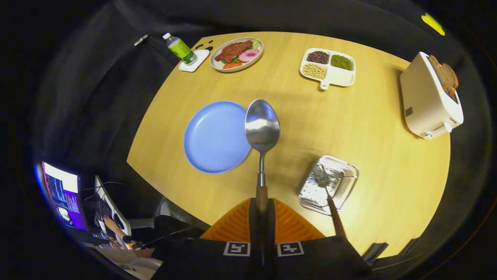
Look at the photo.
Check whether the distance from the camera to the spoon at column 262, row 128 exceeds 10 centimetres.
Yes
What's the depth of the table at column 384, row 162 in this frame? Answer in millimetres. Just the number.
252
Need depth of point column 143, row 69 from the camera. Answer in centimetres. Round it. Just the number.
75
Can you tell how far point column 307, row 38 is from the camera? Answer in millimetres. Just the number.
438
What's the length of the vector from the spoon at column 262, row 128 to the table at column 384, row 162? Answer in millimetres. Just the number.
312
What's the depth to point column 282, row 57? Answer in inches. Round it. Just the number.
17
